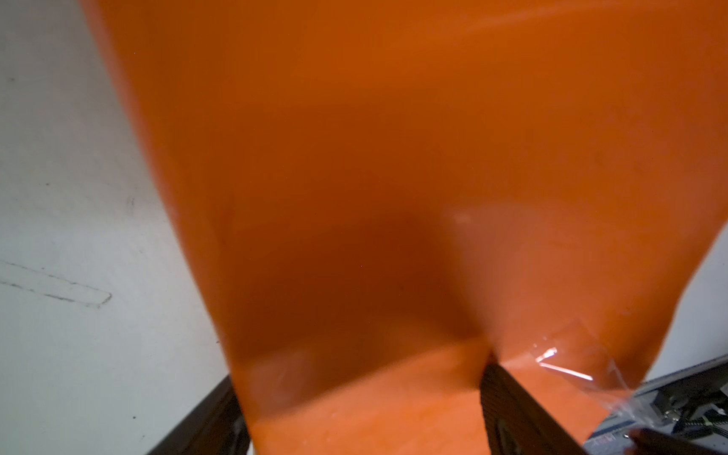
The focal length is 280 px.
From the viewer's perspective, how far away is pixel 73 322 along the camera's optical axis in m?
0.14

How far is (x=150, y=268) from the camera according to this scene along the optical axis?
0.14 metres

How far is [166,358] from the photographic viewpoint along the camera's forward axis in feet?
0.55

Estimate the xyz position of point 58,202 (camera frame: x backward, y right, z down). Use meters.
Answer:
(-0.118, -0.124, -0.010)

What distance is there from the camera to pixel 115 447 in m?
0.19

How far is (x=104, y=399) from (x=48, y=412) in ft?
0.10

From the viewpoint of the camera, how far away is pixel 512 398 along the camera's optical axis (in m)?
0.08

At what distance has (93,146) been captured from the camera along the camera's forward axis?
11.0cm

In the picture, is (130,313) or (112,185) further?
(130,313)

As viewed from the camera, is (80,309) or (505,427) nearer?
(505,427)

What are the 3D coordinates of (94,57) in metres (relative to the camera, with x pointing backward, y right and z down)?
(-0.098, -0.092, -0.055)

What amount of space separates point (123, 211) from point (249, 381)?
0.09 meters

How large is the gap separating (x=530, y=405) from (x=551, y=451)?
1.3 cm

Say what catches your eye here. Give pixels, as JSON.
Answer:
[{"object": "bright orange wrapping-paper sheet", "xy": [405, 142]}, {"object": "clear tape", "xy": [581, 358]}]

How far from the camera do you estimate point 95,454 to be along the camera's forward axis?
194mm

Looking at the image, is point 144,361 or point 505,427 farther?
point 144,361

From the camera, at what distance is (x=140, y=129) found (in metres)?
0.11

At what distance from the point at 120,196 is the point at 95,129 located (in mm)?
25
